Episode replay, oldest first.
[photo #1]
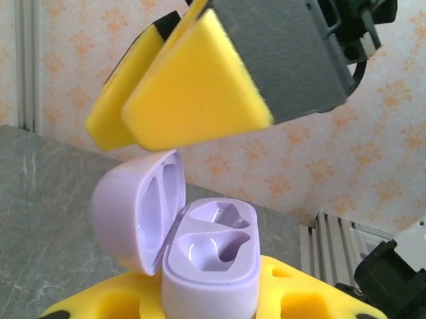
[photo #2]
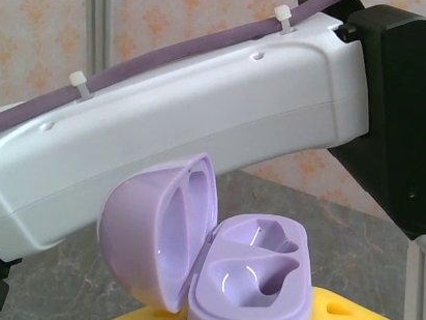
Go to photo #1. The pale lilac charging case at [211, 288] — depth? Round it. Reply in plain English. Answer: 6cm from the camera.
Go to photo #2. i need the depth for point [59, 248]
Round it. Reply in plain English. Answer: Around 53cm.
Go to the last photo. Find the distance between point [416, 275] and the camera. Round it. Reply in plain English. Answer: 57cm, roughly.
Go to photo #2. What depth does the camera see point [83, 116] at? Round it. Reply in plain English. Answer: Roughly 17cm.
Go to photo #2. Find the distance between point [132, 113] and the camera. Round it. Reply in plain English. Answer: It's 17cm away.
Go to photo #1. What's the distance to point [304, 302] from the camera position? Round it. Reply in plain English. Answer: That's 7cm.
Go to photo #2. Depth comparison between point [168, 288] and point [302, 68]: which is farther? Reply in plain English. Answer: That's point [302, 68].
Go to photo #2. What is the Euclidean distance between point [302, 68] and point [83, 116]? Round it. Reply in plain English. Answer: Close to 9cm.
